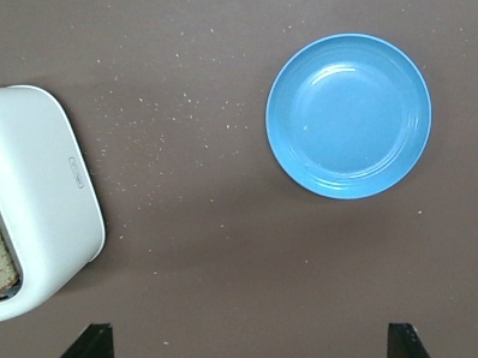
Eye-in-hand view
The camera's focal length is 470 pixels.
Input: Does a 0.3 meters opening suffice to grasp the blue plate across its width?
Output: Yes.
